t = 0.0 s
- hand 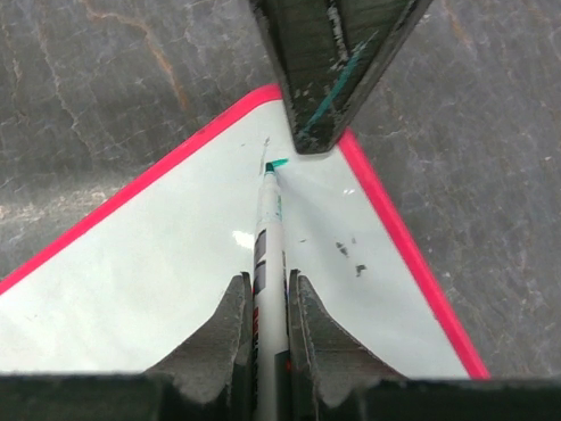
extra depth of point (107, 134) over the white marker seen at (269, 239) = 244 mm
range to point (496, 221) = 445 mm
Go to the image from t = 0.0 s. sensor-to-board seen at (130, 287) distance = 239 mm
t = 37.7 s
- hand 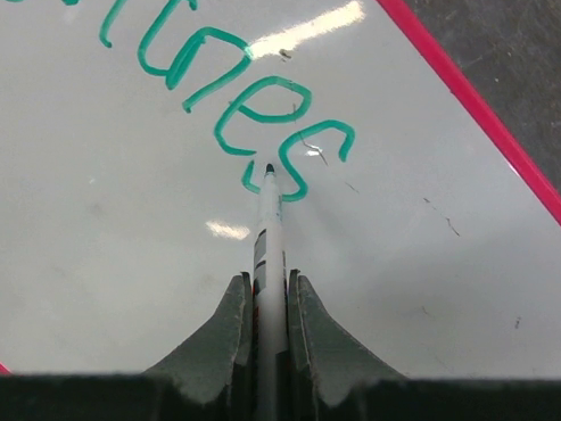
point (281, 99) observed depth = 179 mm
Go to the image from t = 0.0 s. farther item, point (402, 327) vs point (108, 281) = Point (108, 281)
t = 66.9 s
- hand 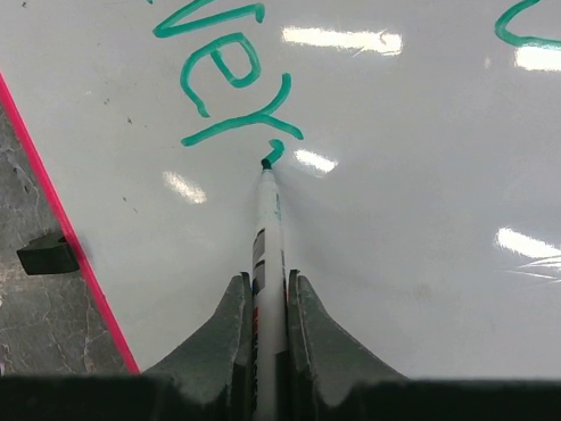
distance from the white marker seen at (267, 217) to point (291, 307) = 57 mm
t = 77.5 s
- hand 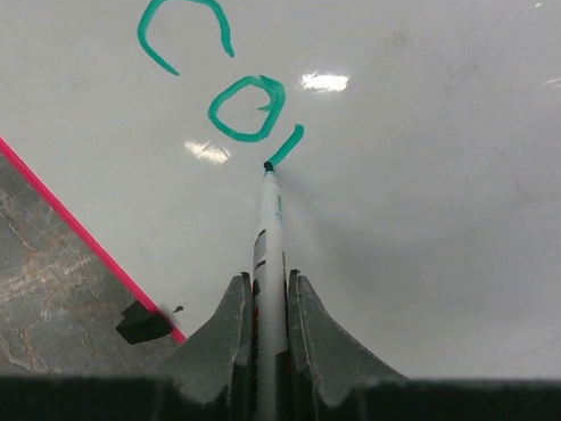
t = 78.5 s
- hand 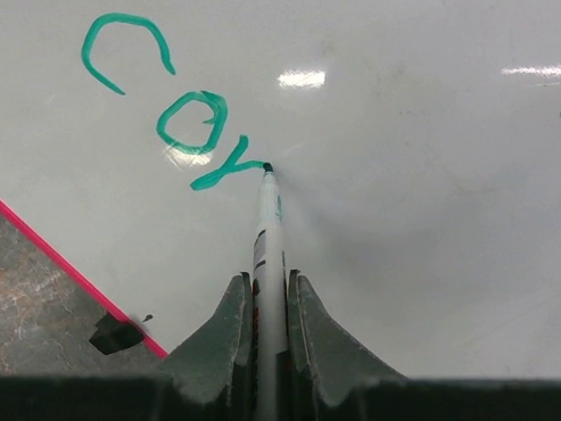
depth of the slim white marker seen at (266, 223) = 159 mm
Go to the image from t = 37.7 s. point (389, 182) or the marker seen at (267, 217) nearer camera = The marker seen at (267, 217)
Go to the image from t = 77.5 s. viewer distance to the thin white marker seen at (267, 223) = 158 mm
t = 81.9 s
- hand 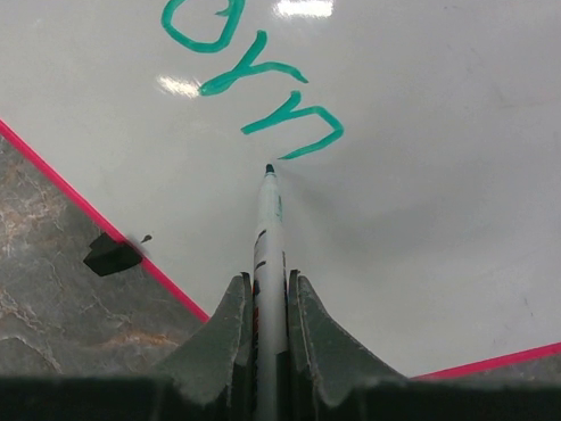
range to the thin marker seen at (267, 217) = 149 mm
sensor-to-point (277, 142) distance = 183 mm
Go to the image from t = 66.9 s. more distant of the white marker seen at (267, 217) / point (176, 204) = Point (176, 204)
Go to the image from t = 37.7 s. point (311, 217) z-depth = 195 mm
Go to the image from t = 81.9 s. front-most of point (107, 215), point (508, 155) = Point (508, 155)
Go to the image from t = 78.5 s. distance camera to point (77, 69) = 186 mm
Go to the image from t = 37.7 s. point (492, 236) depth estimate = 179 mm
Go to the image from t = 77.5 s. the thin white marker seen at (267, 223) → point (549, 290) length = 108 mm
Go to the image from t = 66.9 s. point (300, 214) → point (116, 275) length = 94 mm
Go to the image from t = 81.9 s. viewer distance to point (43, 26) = 176 mm
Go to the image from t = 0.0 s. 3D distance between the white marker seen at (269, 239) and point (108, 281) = 132 mm
